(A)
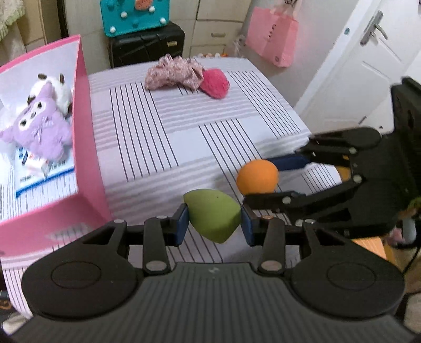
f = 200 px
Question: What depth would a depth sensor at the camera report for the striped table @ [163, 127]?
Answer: 28.5 cm

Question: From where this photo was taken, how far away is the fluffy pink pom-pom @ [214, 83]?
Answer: 32.0 cm

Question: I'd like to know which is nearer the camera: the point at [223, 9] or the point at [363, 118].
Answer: The point at [223, 9]

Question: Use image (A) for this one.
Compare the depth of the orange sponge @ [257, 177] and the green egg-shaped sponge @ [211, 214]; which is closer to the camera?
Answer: The green egg-shaped sponge

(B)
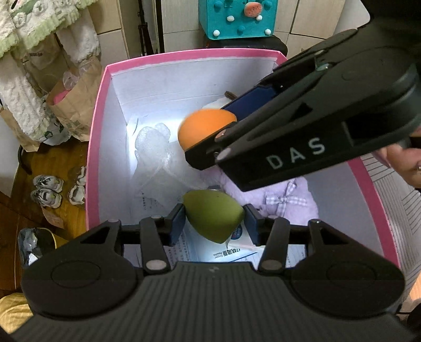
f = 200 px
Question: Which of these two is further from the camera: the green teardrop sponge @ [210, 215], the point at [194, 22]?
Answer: The point at [194, 22]

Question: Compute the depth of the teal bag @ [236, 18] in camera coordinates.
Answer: 58.3 cm

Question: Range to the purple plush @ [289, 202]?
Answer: 14.8 cm

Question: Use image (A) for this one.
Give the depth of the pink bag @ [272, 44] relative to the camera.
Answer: 81.2 cm

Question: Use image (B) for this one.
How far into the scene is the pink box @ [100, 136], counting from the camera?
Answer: 13.3 cm

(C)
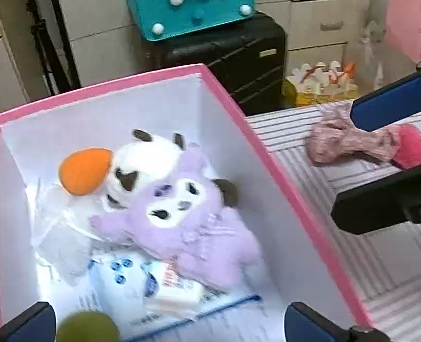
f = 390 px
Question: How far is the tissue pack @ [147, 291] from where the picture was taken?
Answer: 26.7 cm

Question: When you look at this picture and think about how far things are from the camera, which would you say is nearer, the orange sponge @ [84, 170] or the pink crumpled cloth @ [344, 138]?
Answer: The orange sponge

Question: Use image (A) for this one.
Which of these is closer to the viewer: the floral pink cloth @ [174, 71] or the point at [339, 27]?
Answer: The floral pink cloth @ [174, 71]

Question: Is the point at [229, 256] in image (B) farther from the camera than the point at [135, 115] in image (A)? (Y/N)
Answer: N

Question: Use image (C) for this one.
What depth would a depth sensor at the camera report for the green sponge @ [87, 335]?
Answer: 24.9 cm

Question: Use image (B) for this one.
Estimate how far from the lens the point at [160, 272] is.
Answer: 5.4 cm

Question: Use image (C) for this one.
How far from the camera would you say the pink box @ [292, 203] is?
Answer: 25.0 cm

